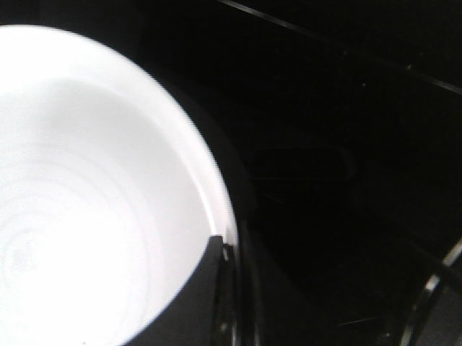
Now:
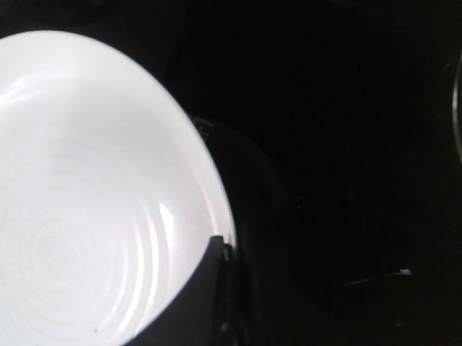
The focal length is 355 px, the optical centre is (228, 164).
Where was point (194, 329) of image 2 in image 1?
on the gripper
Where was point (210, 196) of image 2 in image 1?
moved
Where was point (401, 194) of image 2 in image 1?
out of view
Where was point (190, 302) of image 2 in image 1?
on the gripper
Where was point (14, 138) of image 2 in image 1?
out of view
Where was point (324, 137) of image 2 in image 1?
out of view
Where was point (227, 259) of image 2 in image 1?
on the gripper
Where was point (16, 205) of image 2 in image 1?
out of view
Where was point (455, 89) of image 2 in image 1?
out of view
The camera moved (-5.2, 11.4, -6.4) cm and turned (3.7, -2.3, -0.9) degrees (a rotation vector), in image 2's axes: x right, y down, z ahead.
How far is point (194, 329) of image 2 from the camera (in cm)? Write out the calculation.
Match in image 1: it moves with the camera, so can't triangulate
Depth by eye ≈ 6.5 cm
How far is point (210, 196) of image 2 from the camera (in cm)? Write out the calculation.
Match in image 1: it moved, so can't triangulate
Depth by eye ≈ 13.0 cm
